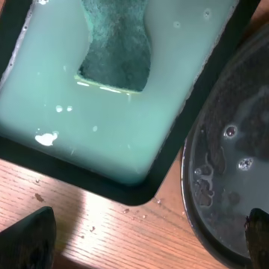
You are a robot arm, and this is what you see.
In the camera on the hand, the sponge located at (116, 45) is how much up or down from the gripper center line (centimeters)? A rough figure will do.
Answer: Up: 5 cm.
Looking at this photo, what's the depth of the sponge located at (116, 45) (centimeters)? A rough figure will do.
Answer: About 23 cm.
Which side of the fingers is the sponge located at (116, 45) on, and how far over (centimeters)? A rough figure will do.
Answer: Left: 3 cm.
